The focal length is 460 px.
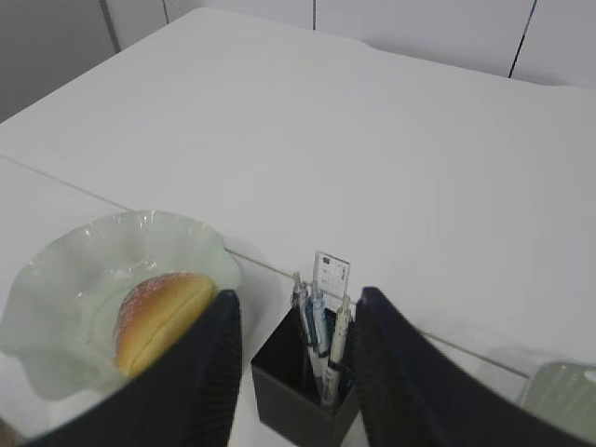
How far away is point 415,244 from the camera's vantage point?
55.2 cm

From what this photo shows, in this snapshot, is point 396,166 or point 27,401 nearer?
point 27,401

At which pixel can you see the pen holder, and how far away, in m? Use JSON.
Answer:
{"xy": [303, 396], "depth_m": 0.325}

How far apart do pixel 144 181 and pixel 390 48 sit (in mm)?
577

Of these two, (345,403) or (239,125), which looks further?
(239,125)

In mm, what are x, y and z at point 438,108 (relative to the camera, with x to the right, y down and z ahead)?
(231, -162, 764)

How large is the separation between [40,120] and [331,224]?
0.526 m

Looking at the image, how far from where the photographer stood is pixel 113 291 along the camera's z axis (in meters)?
0.505

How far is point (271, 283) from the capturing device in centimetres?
51.4

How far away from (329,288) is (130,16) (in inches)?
46.66

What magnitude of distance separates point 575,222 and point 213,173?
0.476m

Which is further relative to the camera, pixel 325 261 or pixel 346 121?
pixel 346 121

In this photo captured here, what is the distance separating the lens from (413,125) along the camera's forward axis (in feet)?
2.396

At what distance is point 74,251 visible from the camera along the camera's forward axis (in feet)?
1.625

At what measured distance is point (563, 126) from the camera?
0.721 meters

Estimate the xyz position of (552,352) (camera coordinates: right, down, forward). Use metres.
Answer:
(0.247, 0.144, 0.450)

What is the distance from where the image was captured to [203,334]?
0.092 m

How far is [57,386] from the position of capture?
38.3 centimetres
